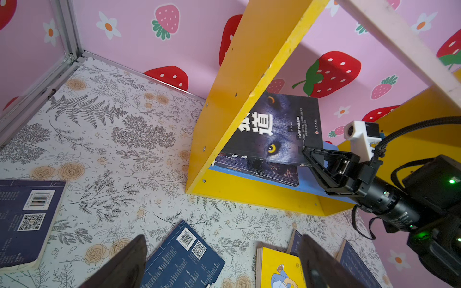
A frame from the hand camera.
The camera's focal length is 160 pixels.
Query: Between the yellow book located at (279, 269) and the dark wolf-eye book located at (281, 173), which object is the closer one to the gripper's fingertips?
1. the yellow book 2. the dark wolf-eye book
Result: 2.
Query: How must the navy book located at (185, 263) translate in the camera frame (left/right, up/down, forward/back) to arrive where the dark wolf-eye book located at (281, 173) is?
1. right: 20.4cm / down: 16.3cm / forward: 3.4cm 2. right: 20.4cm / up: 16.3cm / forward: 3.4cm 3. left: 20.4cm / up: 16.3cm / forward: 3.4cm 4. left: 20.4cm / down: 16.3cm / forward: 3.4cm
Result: 2.
